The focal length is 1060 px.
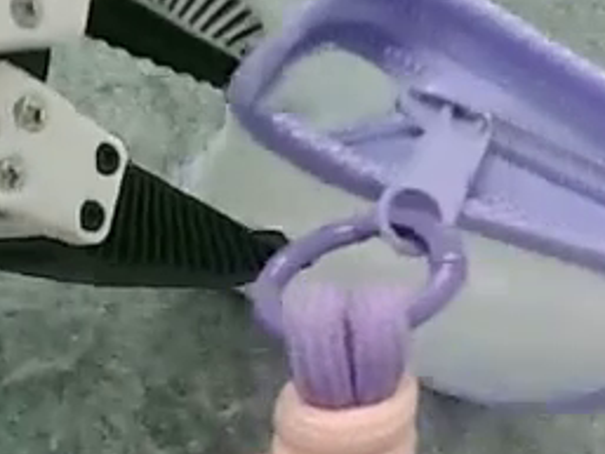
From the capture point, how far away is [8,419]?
11.37 inches

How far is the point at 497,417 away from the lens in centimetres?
34.5

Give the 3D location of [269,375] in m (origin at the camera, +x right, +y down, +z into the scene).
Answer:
(-0.010, 0.045, 0.323)

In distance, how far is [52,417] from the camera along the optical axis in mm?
293

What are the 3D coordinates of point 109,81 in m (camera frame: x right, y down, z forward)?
(-0.062, -0.047, 0.360)

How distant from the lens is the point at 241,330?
32.8 cm

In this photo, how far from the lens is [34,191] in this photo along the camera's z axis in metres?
0.172

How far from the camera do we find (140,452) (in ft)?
0.971

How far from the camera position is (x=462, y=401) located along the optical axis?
343 mm

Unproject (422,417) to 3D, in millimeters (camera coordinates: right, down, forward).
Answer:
(38, 61, 334)

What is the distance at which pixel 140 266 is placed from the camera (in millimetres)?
204

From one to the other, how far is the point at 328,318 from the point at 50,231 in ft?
0.242

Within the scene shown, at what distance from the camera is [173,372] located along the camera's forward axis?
0.313 m
